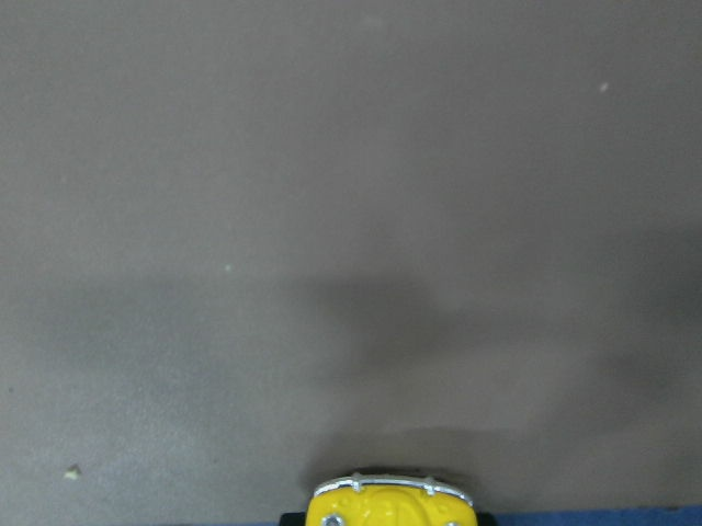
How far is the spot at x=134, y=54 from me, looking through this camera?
10.5 cm from the camera.
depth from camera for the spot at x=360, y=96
10.7 cm from the camera.
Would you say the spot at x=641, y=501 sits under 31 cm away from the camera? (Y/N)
Y
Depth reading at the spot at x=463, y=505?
Close to 13.7 cm.
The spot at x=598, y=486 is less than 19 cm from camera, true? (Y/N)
Y
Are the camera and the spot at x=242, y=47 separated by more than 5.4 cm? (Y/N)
Y
